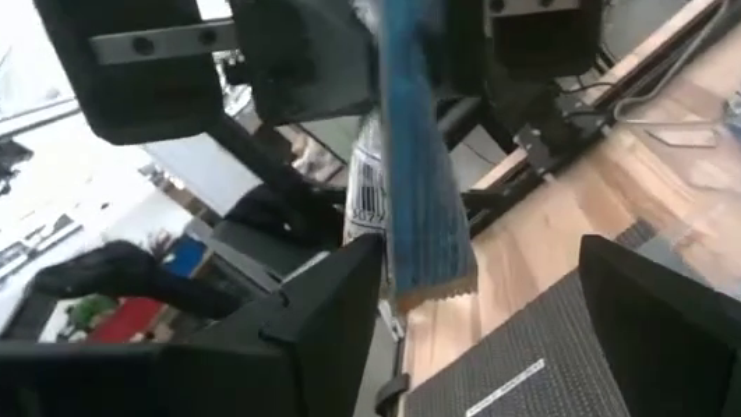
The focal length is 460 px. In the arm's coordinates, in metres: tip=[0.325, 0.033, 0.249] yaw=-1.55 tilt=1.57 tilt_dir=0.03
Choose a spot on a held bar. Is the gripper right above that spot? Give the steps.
Held bar: pixel (408, 115)
Spot straight below the gripper: (482, 250)
Offset right in the picture ≈ 0.009 m (measured parallel to the ground, though from here the point appears left of the landing spot)
Offset up in the picture ≈ -0.001 m
Picture right, in the arm's axes = (cos(yaw), sin(yaw)) = (cos(-1.55), sin(-1.55)) = (0.021, -1.000)
Picture up, in the arm's axes = (-sin(yaw), cos(yaw)) = (1.000, 0.021)
Move = offset right * picture right + offset up * picture up = 0.009 * (0.021, -1.000) + (-0.001) * (1.000, 0.021) = (-0.001, -0.009) m
Goal = tip + move = (0.325, 0.033) + (-0.001, -0.009) = (0.324, 0.024) m
Distance to move = sqrt((-0.001)^2 + (-0.009)^2) = 0.009 m
Lined up (within 0.02 m)? 0.009 < 0.02, so yes
